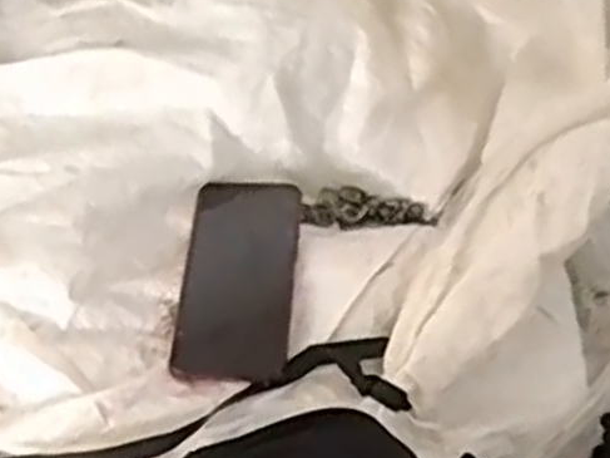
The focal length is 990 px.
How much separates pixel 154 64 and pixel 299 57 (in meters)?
0.11

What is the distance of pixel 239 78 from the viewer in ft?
2.37

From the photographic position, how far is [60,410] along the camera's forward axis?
632 millimetres

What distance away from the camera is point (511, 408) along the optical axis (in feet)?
2.17

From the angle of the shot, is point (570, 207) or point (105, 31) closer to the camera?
point (570, 207)

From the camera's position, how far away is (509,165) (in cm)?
64.4

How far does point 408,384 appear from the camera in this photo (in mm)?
630

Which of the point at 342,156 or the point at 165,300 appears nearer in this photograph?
the point at 165,300

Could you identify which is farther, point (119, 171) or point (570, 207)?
point (119, 171)

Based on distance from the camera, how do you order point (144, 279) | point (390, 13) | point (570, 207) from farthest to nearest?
point (390, 13) > point (144, 279) > point (570, 207)

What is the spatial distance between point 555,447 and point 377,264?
173 millimetres

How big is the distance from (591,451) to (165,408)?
0.29 m

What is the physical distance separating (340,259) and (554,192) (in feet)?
0.51

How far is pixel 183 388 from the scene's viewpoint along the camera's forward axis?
64.5 cm

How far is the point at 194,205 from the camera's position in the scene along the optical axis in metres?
0.74

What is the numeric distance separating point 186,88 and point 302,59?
9.3cm

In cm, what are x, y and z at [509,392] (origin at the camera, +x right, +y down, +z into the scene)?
(13.7, 10.9, 66.2)

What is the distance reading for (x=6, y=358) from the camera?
0.67 meters

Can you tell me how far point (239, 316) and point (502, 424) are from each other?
19.0 centimetres

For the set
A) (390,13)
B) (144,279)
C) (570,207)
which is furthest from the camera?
(390,13)

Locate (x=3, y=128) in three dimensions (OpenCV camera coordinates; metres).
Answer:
(-0.237, -0.079, 0.773)

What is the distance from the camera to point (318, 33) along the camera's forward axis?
2.443 ft

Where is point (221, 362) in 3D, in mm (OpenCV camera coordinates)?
(-55, 88, 650)
